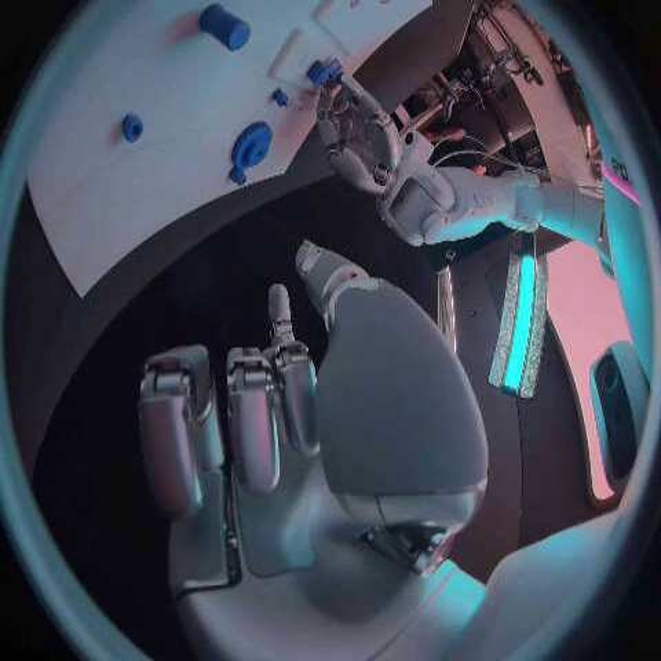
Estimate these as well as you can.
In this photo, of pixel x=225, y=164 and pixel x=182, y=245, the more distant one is pixel x=182, y=245.
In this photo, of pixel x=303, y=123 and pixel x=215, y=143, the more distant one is pixel x=303, y=123.
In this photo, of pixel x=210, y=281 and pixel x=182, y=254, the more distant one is pixel x=210, y=281.
